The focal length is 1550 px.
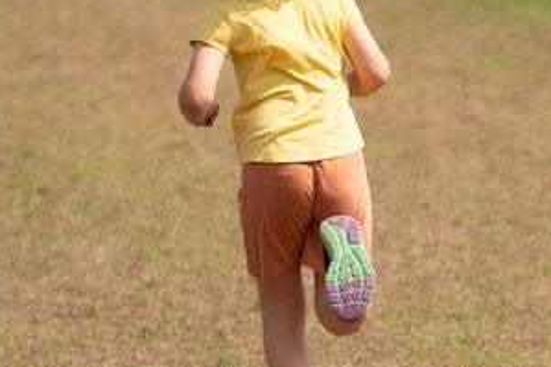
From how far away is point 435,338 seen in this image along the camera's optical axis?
5.58 meters

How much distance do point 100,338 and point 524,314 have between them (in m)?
1.59

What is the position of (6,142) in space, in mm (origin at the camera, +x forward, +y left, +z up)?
(8288, 1441, 217)

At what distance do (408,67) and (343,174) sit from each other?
6216 millimetres

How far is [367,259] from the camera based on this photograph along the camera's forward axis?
4.03 metres

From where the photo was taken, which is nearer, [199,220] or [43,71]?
[199,220]

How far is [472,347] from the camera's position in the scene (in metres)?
5.49

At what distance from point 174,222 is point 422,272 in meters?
1.26

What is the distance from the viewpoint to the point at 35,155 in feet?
26.4

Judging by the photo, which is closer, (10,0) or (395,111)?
(395,111)

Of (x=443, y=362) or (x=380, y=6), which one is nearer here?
(x=443, y=362)

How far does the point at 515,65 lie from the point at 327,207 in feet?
21.0

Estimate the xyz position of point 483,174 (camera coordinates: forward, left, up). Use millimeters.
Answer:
(7753, -1041, 46)

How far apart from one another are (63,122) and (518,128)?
2.55 meters

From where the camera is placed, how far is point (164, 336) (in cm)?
563

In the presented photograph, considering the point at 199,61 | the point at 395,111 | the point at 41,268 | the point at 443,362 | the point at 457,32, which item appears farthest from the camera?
the point at 457,32

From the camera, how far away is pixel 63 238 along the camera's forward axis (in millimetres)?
6716

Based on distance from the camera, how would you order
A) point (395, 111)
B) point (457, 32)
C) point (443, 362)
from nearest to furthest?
point (443, 362)
point (395, 111)
point (457, 32)

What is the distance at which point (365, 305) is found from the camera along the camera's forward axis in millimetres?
3991

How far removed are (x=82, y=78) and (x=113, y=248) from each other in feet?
11.3

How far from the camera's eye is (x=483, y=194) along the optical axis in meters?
7.40

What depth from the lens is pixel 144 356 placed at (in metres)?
5.43

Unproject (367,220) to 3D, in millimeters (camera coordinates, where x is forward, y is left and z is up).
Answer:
(4240, -252, -101)
